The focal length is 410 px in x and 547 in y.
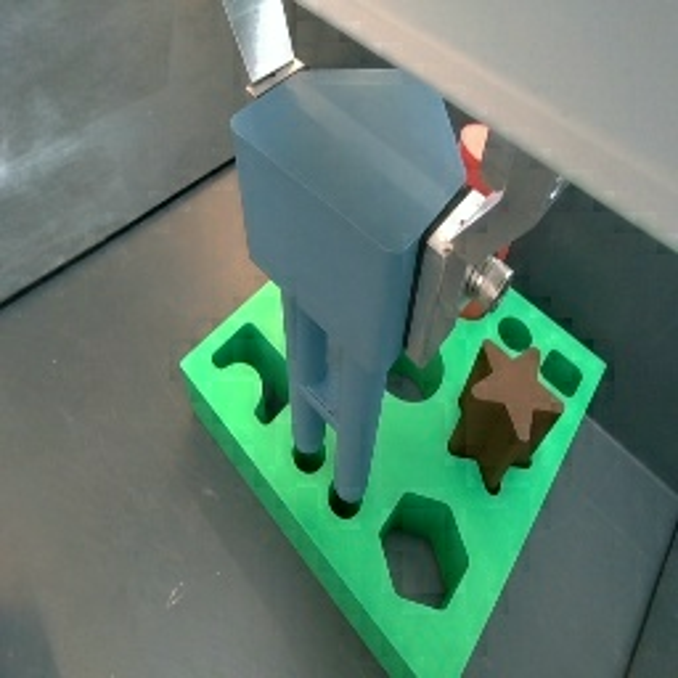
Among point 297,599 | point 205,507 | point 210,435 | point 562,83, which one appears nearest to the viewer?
point 562,83

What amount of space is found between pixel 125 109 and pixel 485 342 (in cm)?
39.6

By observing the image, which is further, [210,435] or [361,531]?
[210,435]

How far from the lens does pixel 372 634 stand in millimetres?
240

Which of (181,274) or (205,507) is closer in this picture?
(205,507)

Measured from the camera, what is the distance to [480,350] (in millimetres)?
258

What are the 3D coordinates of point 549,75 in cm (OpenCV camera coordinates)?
(3.3, -3.0, 6.2)

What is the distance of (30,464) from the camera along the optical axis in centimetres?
30.6

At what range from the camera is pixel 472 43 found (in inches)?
2.69

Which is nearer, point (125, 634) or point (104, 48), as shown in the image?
point (125, 634)

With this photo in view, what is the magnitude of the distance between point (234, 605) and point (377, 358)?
0.20m

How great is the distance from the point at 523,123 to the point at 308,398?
0.15 meters

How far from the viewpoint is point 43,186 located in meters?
0.39

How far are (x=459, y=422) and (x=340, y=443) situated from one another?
0.10m

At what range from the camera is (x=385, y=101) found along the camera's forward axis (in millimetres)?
136

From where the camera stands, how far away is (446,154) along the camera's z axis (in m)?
0.12

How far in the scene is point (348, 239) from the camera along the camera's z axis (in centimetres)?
11.9

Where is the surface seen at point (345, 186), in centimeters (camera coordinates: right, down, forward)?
(0.4, -3.3, 12.0)

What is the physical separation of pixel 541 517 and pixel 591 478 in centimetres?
5.5

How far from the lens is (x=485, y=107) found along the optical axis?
0.234 feet

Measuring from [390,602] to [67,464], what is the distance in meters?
0.25

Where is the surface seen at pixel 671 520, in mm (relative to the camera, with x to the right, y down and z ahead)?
(261, 105, 315)

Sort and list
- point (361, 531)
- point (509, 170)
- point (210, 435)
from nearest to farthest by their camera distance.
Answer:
point (509, 170) < point (361, 531) < point (210, 435)
